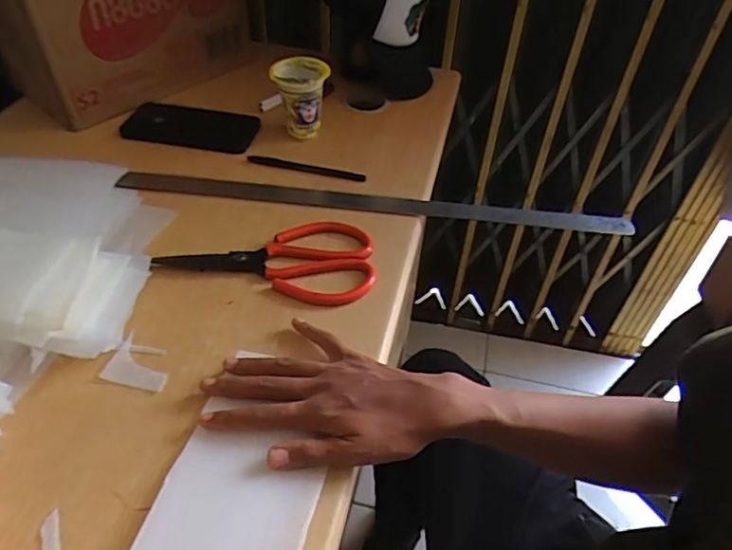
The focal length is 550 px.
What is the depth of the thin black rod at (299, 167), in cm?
65.8
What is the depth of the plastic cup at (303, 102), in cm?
67.6
